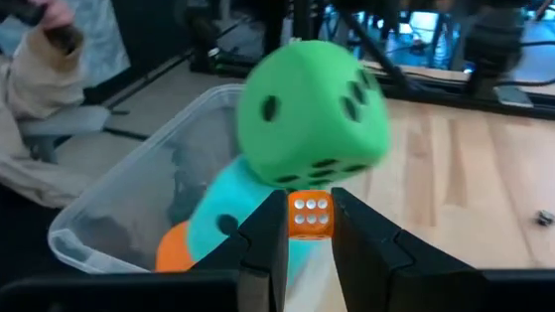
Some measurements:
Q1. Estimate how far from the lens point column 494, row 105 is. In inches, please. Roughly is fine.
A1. 24 in.

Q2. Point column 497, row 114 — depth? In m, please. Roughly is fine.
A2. 0.60 m.

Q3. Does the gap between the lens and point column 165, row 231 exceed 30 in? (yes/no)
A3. No.

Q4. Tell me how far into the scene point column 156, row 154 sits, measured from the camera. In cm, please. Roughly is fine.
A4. 30 cm.

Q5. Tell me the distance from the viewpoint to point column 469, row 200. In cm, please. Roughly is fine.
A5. 43 cm.

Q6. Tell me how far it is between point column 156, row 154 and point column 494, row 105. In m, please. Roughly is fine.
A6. 0.61 m.

